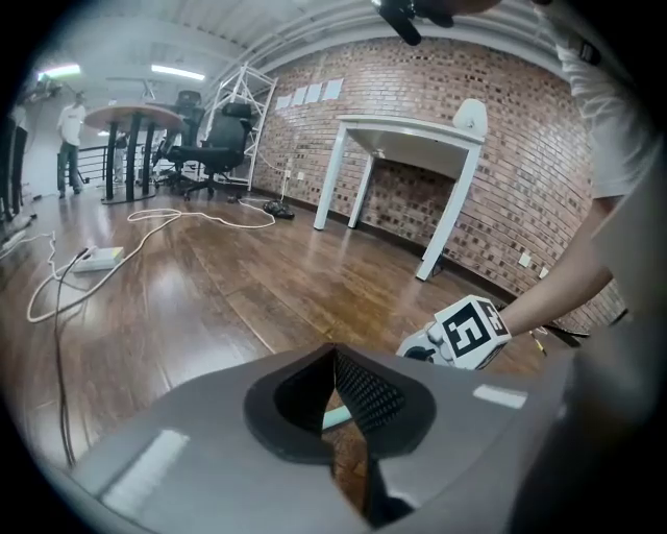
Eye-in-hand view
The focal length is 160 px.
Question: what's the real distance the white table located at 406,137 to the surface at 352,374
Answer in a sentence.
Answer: The Euclidean distance from the white table located at 406,137 to the surface at 352,374 measures 101.3 centimeters.

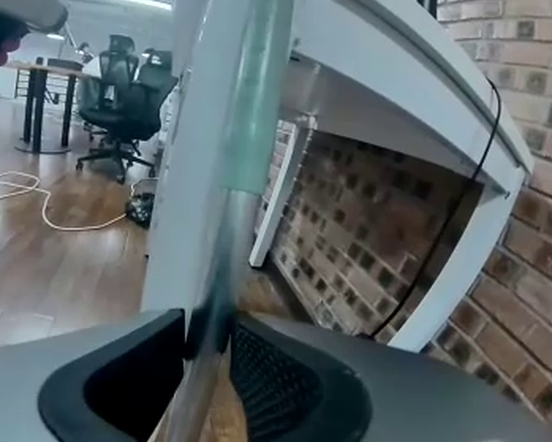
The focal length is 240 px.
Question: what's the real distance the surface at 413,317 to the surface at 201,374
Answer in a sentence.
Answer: The Euclidean distance from the surface at 413,317 to the surface at 201,374 measures 50.5 centimeters.

